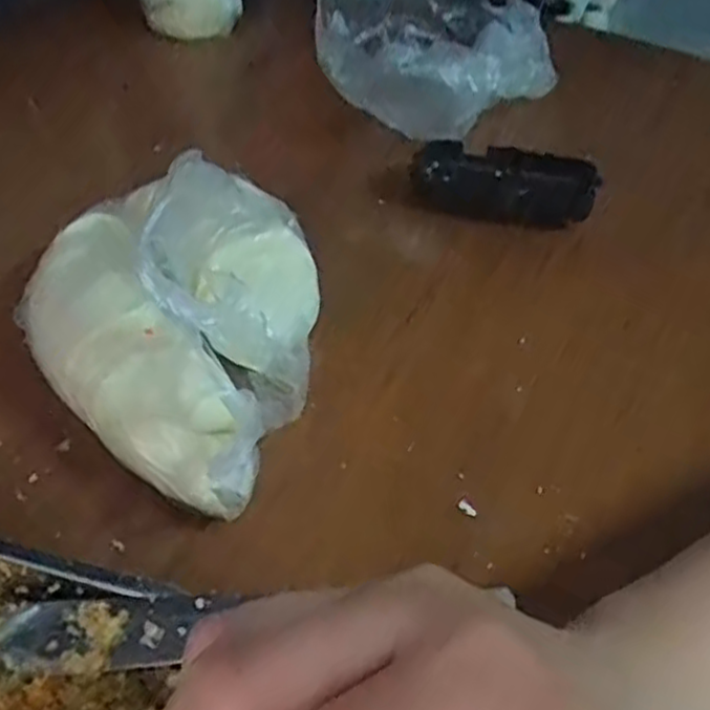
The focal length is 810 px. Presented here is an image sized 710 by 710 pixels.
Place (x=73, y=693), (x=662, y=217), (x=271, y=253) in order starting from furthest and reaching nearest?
(x=662, y=217) > (x=271, y=253) > (x=73, y=693)

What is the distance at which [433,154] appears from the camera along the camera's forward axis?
52.7 cm

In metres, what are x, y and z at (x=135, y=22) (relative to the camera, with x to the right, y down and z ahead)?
(-0.199, -0.303, 0.734)

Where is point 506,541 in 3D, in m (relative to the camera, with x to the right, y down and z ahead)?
(0.060, 0.075, 0.324)

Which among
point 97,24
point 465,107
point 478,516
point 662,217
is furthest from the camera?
point 97,24

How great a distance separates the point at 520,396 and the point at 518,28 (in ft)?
0.992

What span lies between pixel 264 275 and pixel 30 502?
0.140 m

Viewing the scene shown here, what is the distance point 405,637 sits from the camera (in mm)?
164

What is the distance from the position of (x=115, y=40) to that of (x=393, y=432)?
56.6cm

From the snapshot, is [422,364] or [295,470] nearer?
[295,470]

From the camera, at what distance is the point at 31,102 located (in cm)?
81.5

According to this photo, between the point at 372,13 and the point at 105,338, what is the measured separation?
14.36 inches

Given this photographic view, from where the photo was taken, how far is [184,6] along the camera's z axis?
2.313 feet

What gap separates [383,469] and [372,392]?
0.042 m

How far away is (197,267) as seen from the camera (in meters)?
0.352

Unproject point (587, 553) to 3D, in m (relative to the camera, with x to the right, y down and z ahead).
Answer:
(0.091, 0.077, 0.316)

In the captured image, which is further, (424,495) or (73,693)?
(424,495)

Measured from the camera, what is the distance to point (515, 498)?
1.106 feet

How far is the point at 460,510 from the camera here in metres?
0.335

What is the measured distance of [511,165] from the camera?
514mm

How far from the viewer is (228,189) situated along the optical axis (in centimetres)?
36.2

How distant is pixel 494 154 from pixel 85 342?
0.294 metres

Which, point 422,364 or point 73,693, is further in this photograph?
point 422,364
